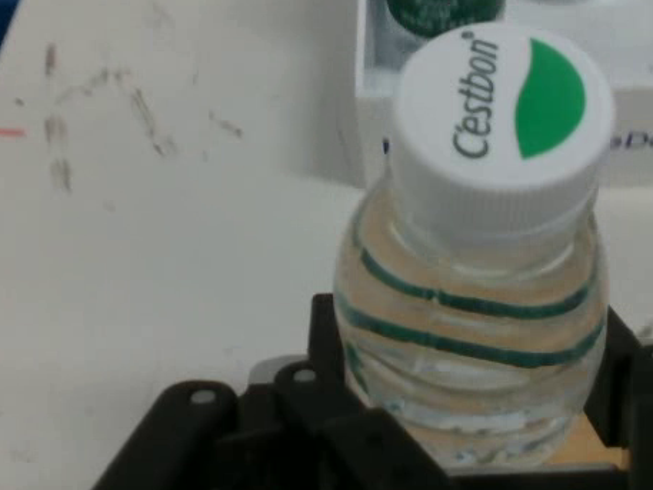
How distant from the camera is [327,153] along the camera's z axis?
1.449 feet

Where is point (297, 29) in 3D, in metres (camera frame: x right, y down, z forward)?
(-0.016, -0.121, 0.481)

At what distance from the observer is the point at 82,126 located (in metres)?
0.464

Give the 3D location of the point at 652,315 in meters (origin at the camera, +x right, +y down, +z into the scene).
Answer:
(0.144, 0.031, 0.387)

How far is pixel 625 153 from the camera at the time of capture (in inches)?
15.51

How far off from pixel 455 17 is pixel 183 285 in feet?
0.592

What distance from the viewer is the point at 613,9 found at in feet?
1.521

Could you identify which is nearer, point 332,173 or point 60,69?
point 332,173

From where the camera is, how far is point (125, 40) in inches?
19.27

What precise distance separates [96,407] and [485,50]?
1.004ft

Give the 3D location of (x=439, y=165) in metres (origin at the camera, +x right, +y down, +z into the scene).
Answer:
(0.016, -0.011, 0.123)

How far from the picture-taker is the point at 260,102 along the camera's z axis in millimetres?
461

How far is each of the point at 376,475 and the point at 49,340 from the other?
1.081 ft

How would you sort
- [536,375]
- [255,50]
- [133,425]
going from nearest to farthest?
[536,375] < [133,425] < [255,50]

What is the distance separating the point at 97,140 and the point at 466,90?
1.184 ft

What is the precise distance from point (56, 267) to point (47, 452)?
0.091 meters

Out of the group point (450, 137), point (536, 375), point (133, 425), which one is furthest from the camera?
point (133, 425)

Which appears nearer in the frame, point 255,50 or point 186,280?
point 186,280

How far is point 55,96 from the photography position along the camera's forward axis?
0.476m

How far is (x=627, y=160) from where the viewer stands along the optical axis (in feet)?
1.307

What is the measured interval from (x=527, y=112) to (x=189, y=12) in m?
0.400

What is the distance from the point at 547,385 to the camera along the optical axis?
154 mm
